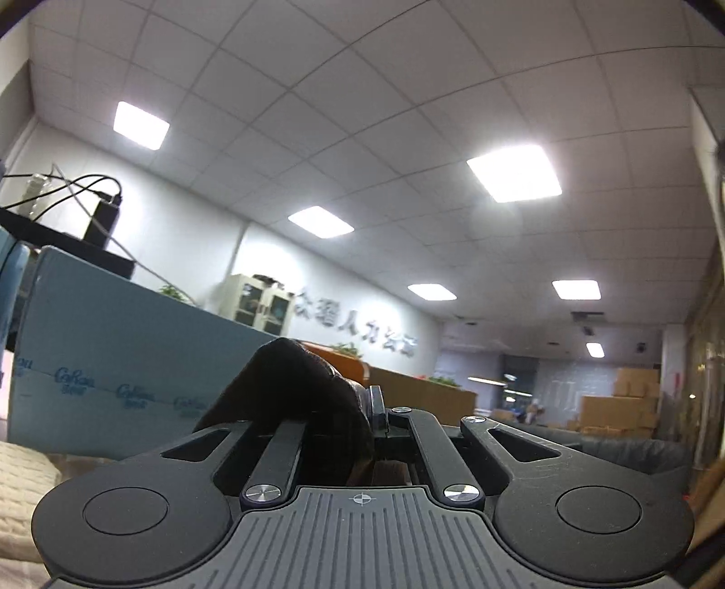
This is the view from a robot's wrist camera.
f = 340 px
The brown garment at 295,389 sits 9 cm from the camera.
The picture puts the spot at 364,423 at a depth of 9 cm.
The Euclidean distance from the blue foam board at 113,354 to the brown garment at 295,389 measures 36 cm.
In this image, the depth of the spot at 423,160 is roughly 231 cm.
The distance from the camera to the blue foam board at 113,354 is 32 cm.
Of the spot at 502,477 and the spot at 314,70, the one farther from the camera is the spot at 314,70.
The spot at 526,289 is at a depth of 407 cm.
